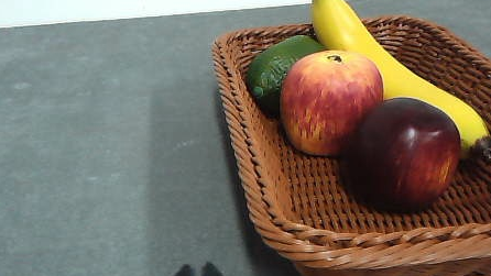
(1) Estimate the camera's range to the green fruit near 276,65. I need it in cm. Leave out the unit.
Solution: 38.7
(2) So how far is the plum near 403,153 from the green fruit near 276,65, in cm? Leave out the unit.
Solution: 14.3
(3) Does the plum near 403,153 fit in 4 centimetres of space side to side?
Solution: no
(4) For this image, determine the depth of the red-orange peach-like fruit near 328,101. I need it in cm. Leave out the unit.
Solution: 32.2
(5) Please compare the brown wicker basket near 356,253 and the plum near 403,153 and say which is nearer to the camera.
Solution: brown wicker basket
